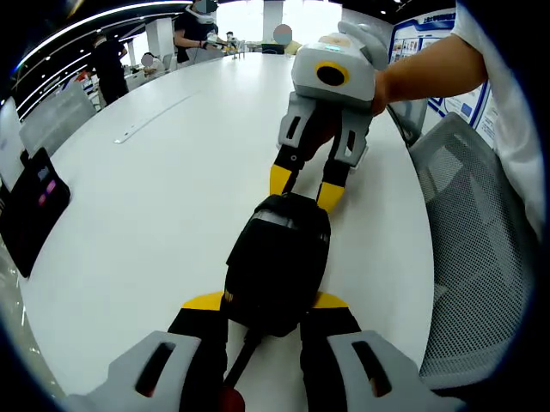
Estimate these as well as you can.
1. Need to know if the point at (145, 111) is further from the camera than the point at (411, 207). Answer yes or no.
Yes
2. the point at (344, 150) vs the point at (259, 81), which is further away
The point at (259, 81)
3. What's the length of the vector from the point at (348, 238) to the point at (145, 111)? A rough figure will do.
Roughly 60 cm
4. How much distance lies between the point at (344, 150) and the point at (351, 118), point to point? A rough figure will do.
Roughly 4 cm
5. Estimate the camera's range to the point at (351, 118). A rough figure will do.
Roughly 15 cm
